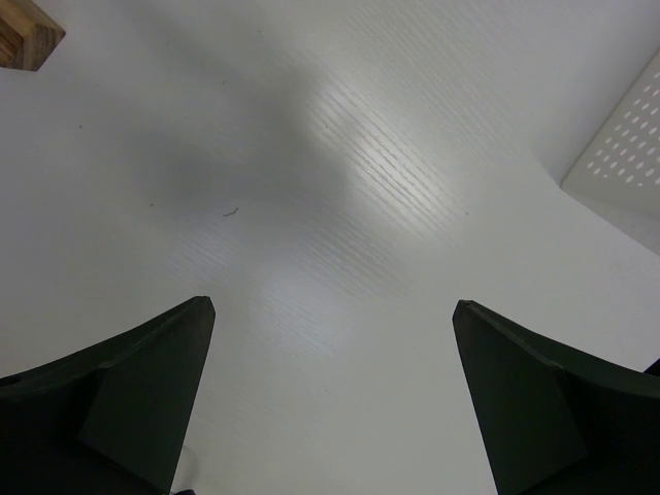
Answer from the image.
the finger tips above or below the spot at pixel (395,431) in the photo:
above
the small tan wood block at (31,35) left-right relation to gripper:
left
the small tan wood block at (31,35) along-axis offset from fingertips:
13.5 centimeters
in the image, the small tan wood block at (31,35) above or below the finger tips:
above
